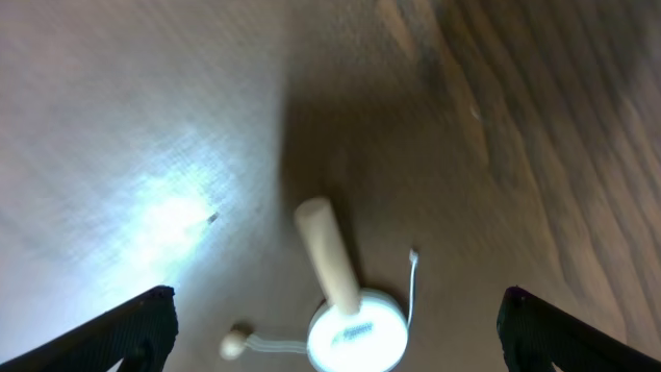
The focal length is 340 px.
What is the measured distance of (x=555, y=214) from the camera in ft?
0.557

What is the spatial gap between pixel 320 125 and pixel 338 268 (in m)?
0.065

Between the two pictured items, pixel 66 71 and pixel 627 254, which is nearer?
pixel 66 71

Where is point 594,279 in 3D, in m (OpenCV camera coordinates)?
(0.144, 0.051, 0.181)

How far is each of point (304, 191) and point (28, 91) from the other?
123 millimetres

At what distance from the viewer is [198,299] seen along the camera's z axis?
0.558 feet

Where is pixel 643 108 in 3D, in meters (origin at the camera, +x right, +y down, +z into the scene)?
(0.149, -0.037, 0.158)

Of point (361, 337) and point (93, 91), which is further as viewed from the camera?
point (361, 337)

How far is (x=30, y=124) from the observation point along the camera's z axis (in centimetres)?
14.4

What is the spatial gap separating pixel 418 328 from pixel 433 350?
0.69 inches

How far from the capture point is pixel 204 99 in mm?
146

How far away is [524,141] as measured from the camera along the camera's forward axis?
159 millimetres

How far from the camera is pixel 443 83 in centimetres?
15.0

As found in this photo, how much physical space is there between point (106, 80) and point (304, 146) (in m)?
0.087

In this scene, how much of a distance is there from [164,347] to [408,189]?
116 mm

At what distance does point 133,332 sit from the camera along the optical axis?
0.264 ft

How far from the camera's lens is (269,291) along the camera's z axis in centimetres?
17.1

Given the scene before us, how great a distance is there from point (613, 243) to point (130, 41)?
0.825 feet

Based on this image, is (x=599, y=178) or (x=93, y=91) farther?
(x=599, y=178)

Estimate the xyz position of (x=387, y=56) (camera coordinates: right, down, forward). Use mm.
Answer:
(25, -56, 146)

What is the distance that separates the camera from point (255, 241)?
0.164 m
